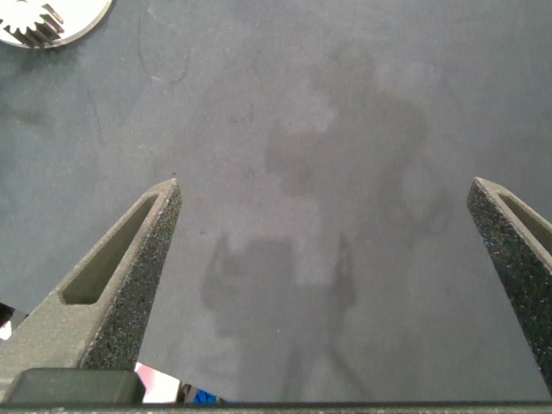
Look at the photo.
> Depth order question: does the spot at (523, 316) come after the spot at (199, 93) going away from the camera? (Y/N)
N.
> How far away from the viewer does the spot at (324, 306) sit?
About 0.327 m.
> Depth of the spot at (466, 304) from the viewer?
About 0.331 m.
